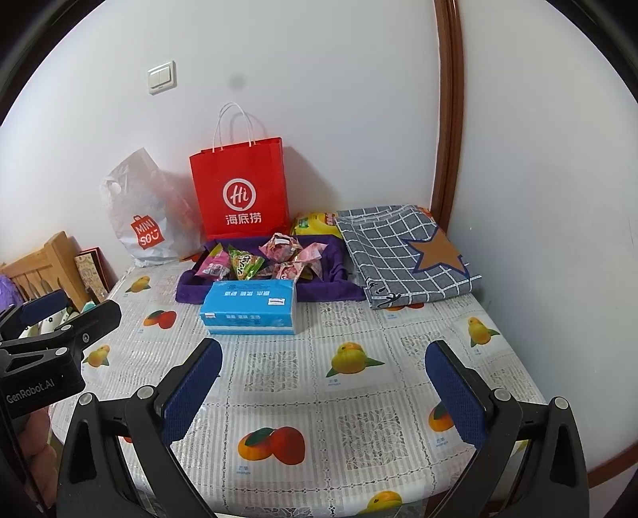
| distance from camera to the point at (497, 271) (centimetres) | 49.7 |
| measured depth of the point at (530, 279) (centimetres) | 38.3 |
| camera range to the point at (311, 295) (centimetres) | 45.2 |
